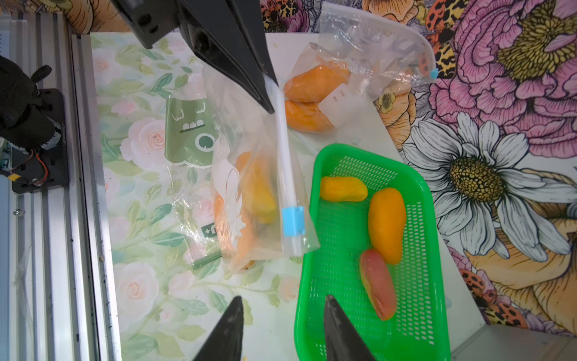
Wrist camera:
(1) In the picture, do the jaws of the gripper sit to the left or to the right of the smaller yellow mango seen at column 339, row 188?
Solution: left
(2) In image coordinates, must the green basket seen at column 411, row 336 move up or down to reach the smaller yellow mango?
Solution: up
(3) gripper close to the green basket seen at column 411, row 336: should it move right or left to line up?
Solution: right
